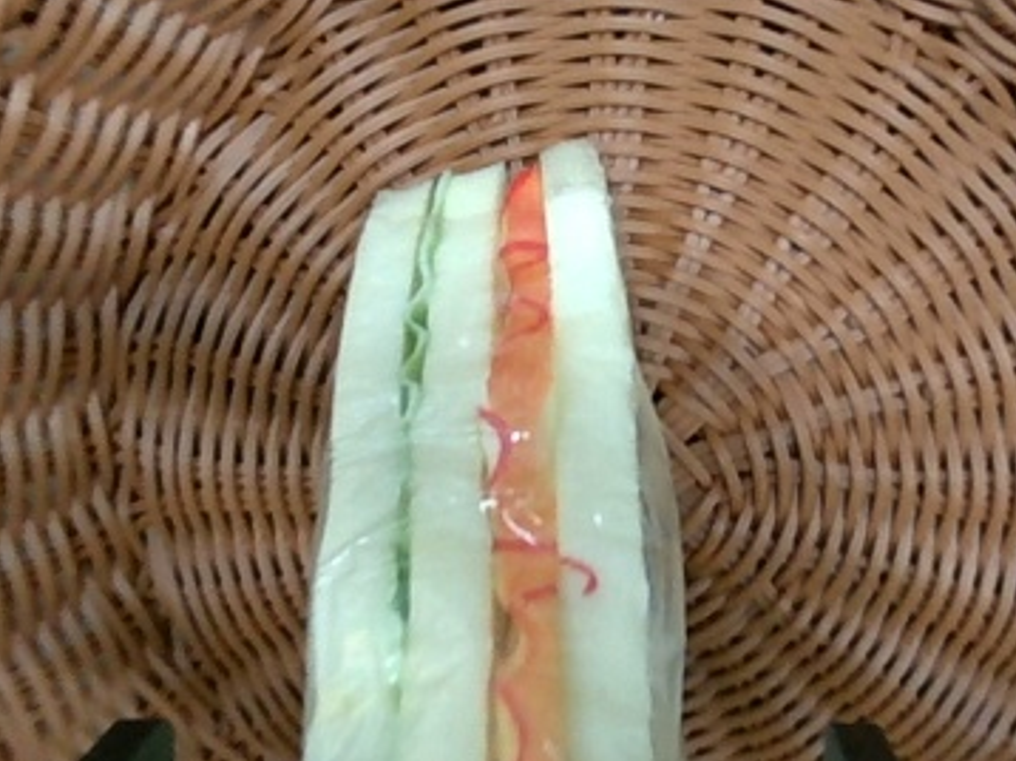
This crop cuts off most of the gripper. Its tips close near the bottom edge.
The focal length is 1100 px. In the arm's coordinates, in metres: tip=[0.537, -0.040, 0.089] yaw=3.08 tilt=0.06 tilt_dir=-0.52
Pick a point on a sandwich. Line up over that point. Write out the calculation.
Sandwich: at (498, 660)
Spot straight below the gripper: (507, 739)
Error right in the picture ~ 0.000 m
Error up in the picture ~ 0.017 m
Picture right, in the arm's axes = (cos(yaw), sin(yaw)) = (cos(3.08), sin(3.08)) = (-0.998, 0.062)
Picture up, in the arm's axes = (-sin(yaw), cos(yaw)) = (-0.062, -0.998)
Move = error right * picture right + error up * picture up = 0.000 * (-0.998, 0.062) + 0.017 * (-0.062, -0.998) = (-0.001, -0.017) m
Goal = tip + move = (0.537, -0.040) + (-0.001, -0.017) = (0.536, -0.057) m
Distance to move = sqrt((-0.001)**2 + (-0.017)**2) = 0.017 m
Lined up before the move (within 0.02 m)? 0.017 < 0.02, so yes
